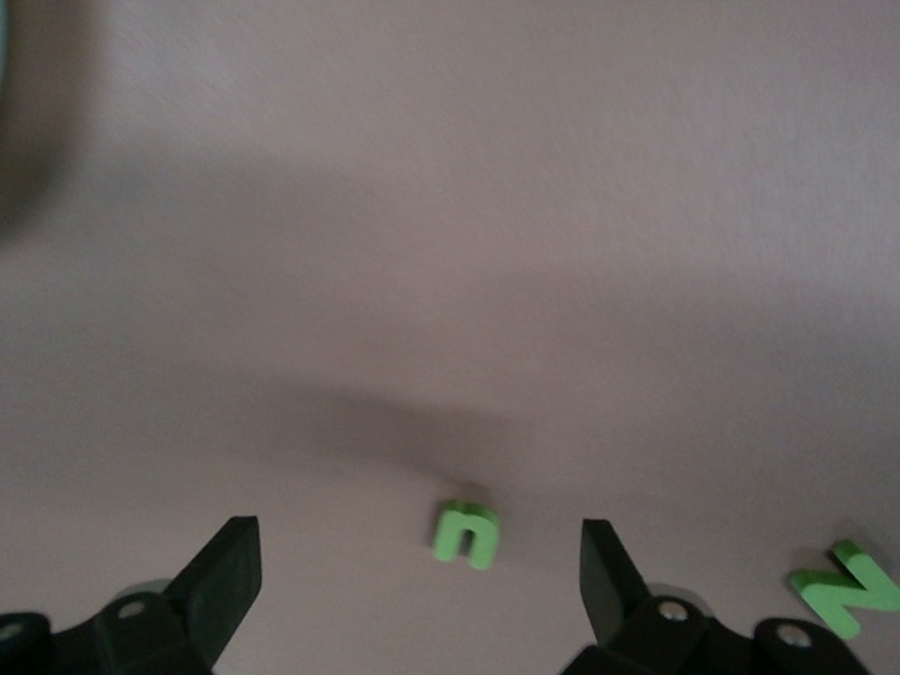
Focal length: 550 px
Which way must you shift to be aligned with the green letter at pixel (x=460, y=516): left or right?
Answer:
Right.
The green letter at pixel (x=460, y=516) — how far ahead of the fingertips along the approach axis? No need to be exact.
Answer:
5 centimetres.
